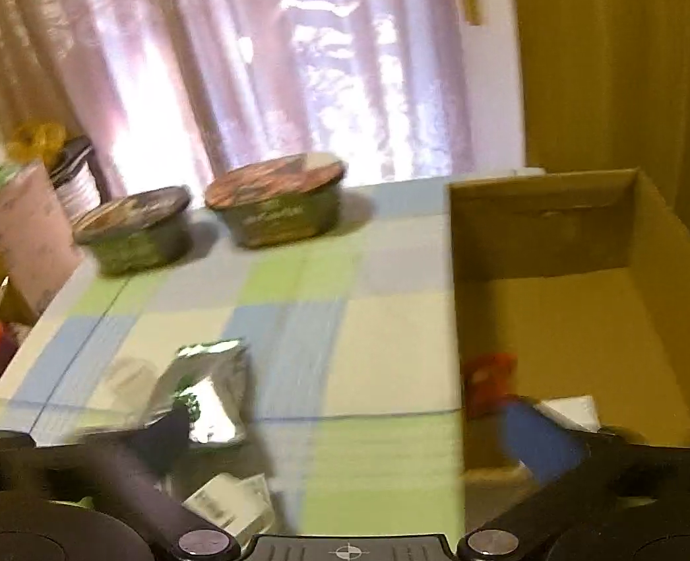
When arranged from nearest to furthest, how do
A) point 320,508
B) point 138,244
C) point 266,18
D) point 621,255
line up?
point 320,508 < point 621,255 < point 138,244 < point 266,18

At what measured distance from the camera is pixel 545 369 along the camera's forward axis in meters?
0.43

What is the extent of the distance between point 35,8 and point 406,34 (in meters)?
1.35

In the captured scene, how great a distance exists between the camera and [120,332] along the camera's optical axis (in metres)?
0.61

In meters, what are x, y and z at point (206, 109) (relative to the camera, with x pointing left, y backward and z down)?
(0.467, -1.550, -0.577)

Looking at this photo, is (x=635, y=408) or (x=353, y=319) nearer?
(x=635, y=408)

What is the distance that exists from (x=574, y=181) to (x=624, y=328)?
0.16m

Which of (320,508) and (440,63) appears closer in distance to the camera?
(320,508)

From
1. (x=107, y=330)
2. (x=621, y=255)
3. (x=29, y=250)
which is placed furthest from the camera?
(x=29, y=250)

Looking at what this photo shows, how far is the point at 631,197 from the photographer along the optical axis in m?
0.45

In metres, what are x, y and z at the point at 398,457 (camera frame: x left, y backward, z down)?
(-0.045, -0.398, 0.150)

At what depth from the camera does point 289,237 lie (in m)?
0.69

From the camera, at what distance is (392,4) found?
1.33 m

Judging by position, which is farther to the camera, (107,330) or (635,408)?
(107,330)

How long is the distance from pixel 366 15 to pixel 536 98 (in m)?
0.91

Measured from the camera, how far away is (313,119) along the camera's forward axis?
1.62 meters

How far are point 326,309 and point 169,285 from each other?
0.26 meters

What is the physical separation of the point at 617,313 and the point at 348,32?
127.9 centimetres

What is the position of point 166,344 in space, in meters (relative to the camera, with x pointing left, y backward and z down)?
(0.220, -0.578, 0.078)

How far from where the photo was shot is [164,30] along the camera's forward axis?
1375mm

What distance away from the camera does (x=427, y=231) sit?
26.07 inches

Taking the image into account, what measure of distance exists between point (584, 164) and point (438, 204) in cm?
27.2

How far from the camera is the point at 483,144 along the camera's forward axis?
1.27m
